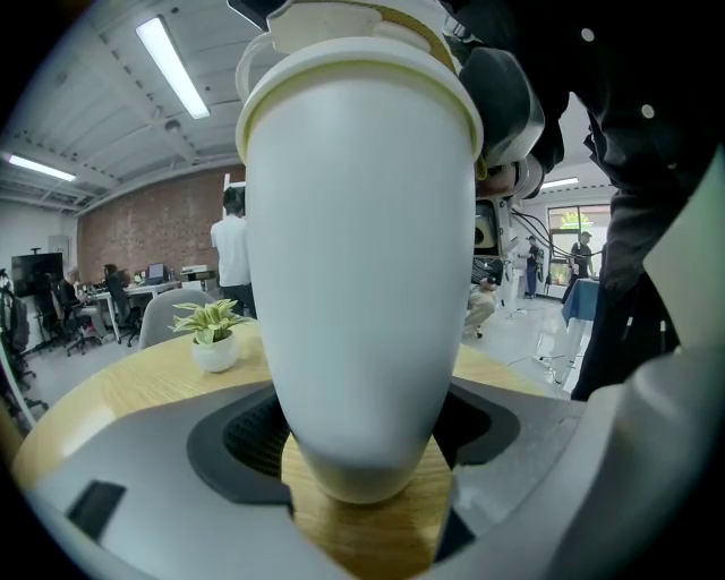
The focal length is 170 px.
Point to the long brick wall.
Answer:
(136,225)

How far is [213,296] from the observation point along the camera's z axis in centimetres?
194.4

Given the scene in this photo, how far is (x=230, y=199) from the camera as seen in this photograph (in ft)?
5.069

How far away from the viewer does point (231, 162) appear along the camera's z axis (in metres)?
1.954

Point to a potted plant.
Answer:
(212, 334)

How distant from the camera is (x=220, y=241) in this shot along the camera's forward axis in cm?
136.8

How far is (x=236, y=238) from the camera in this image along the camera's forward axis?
4.616 feet

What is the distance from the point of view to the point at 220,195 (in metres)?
2.023

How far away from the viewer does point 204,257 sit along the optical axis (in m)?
2.082
